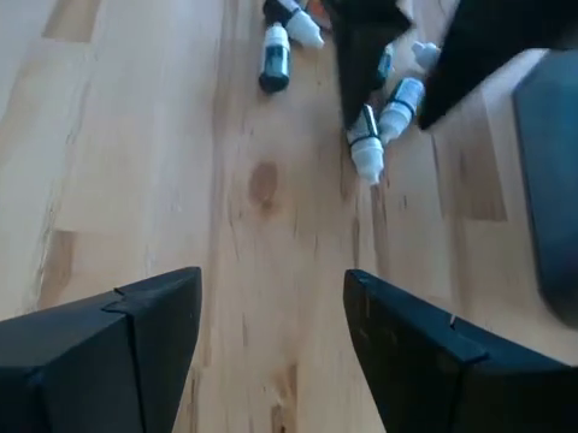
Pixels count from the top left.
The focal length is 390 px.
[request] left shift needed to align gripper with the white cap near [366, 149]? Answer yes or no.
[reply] No.
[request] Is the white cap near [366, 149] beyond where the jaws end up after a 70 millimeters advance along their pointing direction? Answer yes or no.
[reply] Yes.
